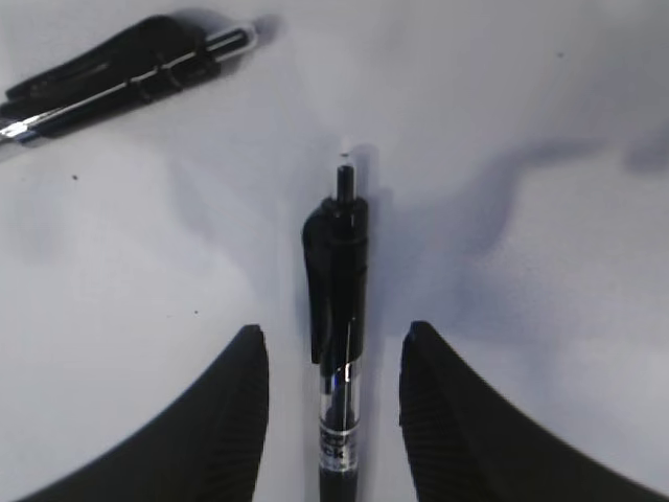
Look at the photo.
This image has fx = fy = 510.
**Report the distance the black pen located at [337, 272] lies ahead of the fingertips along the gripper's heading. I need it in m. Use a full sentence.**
Along where the gripper points, the separation between its tips and the black pen located at [337, 272] is 0.01 m.

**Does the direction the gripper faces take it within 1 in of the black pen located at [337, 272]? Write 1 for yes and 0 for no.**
1

